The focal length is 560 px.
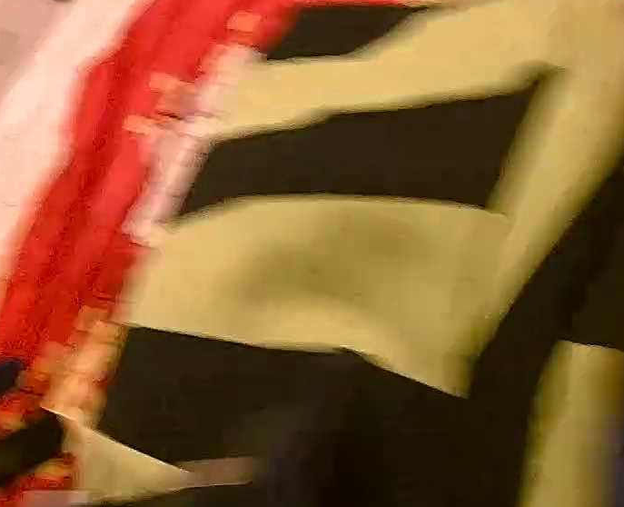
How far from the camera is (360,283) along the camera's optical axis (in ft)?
0.438

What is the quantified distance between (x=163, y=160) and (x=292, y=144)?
20.0 cm

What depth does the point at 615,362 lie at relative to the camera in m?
0.098

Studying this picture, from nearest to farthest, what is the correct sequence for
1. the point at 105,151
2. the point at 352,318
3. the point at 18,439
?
the point at 352,318
the point at 18,439
the point at 105,151

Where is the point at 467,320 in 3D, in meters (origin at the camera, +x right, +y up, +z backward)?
(0.032, -0.014, -0.113)

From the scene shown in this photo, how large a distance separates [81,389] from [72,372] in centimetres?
1.9

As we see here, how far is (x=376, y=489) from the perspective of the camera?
0.353 ft

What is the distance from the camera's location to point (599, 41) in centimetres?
11.5

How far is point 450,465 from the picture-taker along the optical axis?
10.6cm

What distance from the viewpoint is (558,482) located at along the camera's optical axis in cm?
9.5

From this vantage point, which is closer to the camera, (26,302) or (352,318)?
(352,318)

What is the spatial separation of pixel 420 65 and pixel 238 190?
0.071m

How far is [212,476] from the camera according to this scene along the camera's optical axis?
8.8 centimetres

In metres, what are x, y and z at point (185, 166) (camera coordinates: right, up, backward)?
(-0.079, 0.051, -0.335)

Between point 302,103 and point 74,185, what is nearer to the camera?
point 302,103

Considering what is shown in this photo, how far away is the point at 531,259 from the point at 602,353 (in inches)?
0.98

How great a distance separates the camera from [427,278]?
122 mm

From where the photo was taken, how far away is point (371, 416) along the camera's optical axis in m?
0.116

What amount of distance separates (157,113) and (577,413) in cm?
36.4

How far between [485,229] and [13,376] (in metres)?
0.228

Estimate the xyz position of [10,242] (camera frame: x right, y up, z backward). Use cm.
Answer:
(-29.4, 0.7, -48.0)

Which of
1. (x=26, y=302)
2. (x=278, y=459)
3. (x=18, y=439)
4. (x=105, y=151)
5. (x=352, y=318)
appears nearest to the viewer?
(x=278, y=459)

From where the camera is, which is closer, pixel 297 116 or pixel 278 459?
pixel 278 459
